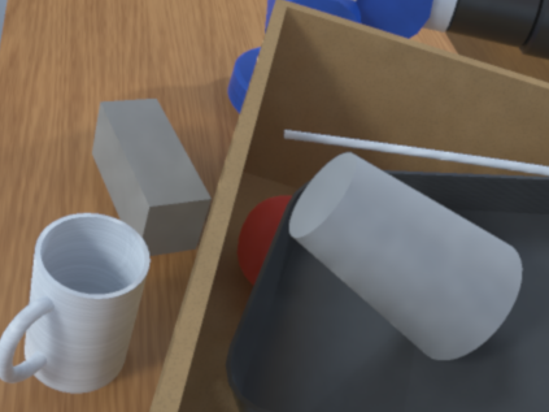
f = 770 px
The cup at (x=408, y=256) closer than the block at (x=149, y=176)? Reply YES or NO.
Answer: YES
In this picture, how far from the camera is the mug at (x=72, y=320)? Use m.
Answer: Looks like 0.442 m.
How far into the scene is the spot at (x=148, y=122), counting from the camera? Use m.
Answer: The camera is 0.623 m from the spot at (x=148, y=122).
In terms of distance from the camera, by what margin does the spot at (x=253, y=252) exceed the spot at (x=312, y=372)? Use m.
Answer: 0.102 m farther.
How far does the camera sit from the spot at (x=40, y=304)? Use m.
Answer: About 0.430 m.
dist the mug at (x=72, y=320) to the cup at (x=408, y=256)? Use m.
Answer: About 0.196 m, straight-line.
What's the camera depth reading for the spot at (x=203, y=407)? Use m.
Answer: It's roughly 0.509 m from the lens.
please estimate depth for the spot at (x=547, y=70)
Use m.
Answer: Close to 1.344 m.
